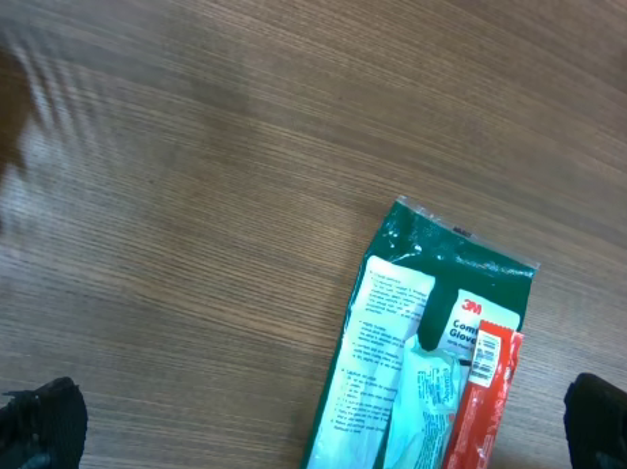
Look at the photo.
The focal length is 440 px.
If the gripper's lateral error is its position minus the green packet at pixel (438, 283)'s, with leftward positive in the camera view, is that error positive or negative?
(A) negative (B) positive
B
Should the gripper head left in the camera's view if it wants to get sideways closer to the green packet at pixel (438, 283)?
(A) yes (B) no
B
